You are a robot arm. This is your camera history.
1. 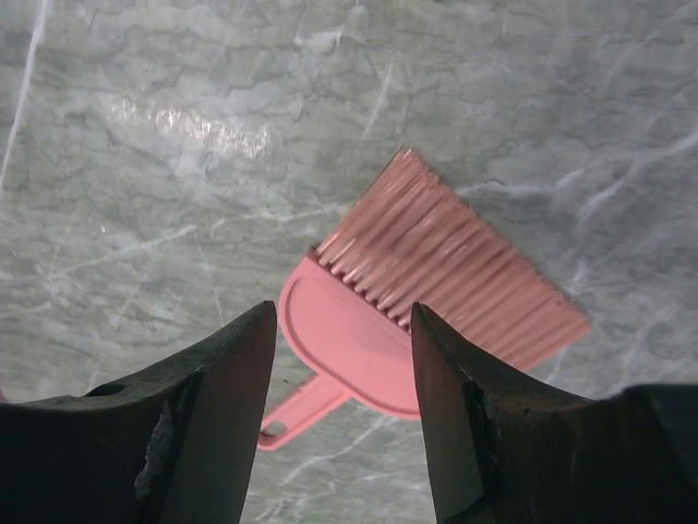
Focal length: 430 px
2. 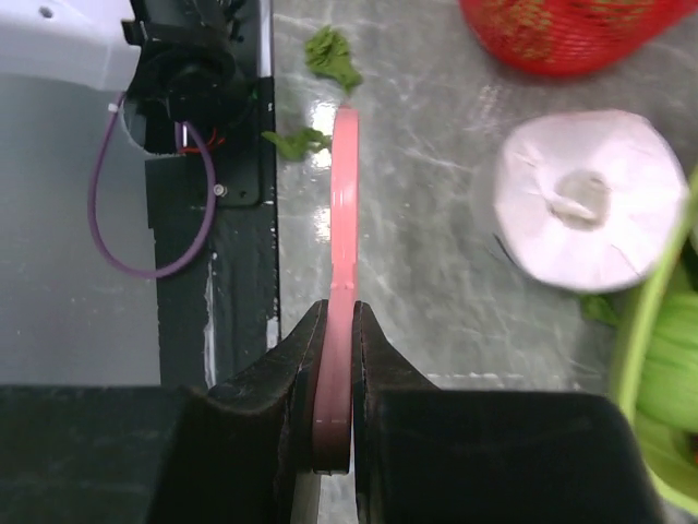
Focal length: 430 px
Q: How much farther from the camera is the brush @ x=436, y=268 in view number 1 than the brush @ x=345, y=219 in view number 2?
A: 36 mm.
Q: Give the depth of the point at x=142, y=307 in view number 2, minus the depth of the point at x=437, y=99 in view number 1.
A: 253 mm.
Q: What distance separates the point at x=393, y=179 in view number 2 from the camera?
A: About 378 mm.
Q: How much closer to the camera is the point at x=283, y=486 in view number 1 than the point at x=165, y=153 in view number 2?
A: 109 mm.
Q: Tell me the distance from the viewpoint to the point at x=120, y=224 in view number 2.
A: About 414 mm.
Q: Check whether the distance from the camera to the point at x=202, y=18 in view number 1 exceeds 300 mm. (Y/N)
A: N.
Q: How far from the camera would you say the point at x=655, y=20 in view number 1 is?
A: About 138 mm.
